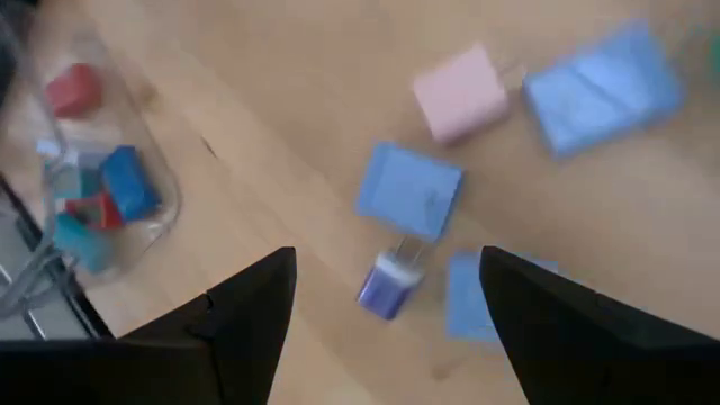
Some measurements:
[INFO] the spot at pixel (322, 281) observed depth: 0.265 metres
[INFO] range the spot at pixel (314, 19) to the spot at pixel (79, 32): 0.281 metres
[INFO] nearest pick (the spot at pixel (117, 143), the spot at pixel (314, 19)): the spot at pixel (314, 19)
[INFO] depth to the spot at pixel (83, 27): 0.369 metres
